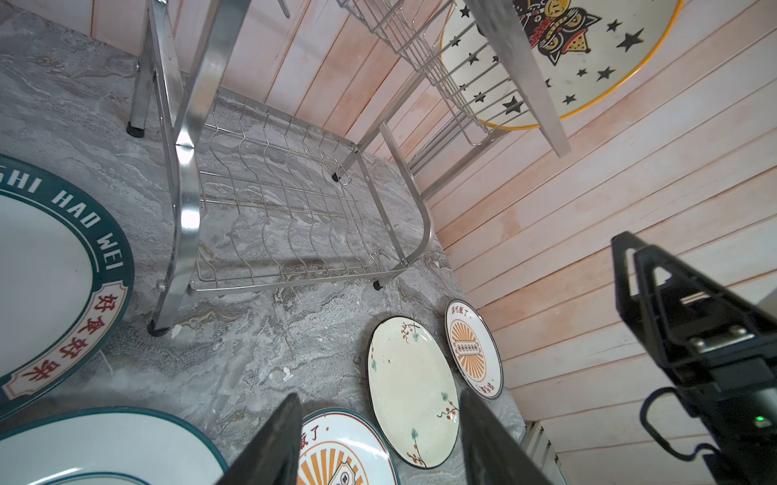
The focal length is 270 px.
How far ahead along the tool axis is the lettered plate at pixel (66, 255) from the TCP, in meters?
0.138 meters.
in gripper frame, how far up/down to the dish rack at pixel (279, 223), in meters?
Down: 0.061 meters.
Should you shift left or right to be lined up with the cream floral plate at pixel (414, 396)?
Right.
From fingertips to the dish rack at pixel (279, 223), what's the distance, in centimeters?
34.6 centimeters.
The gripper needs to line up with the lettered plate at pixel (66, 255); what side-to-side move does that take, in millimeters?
Left: 264 millimeters.
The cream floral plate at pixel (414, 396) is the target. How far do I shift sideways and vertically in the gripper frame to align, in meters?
Right: 0.049 meters, then down: 0.287 meters.
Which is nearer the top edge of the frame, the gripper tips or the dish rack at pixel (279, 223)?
The dish rack at pixel (279, 223).
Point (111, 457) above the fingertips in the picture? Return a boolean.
False.
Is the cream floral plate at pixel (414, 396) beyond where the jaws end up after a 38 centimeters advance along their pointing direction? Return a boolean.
False
